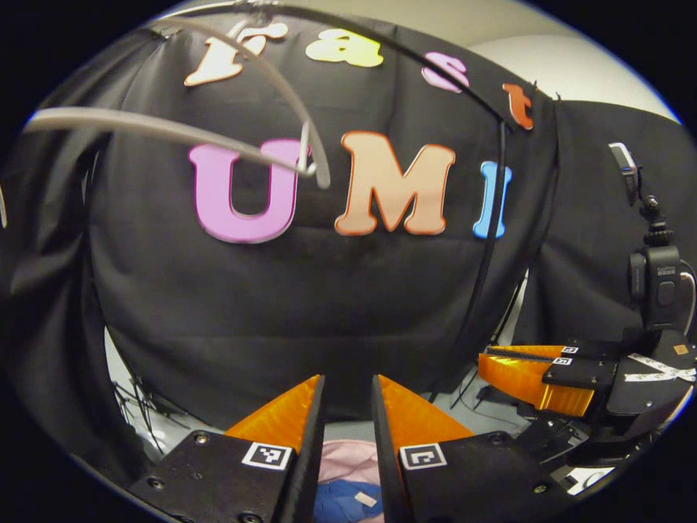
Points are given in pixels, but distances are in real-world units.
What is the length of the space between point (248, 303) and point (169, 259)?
0.877ft

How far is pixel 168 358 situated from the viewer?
64.5 cm

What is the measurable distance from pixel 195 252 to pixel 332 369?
59.1 cm

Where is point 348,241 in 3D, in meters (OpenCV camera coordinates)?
(0.000, -0.061, 0.679)

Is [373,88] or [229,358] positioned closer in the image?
[373,88]

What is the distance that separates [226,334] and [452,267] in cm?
72.8

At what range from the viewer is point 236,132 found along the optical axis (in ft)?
1.580

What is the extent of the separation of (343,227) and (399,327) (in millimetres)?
394

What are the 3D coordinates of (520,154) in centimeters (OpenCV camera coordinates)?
(59.4, -43.4, 65.6)

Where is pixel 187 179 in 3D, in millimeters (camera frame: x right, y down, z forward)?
(-401, -239, 508)

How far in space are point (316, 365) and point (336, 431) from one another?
0.397 meters

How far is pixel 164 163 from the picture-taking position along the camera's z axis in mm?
468

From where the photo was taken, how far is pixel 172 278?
0.577 m

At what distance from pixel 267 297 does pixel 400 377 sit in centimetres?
53.9

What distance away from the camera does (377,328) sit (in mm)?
757

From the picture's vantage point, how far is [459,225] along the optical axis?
713 millimetres

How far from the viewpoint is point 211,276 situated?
2.018 feet

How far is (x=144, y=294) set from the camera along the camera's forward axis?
1.852 feet

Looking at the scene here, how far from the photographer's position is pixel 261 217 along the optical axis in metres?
0.604

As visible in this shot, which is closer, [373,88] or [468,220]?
[373,88]
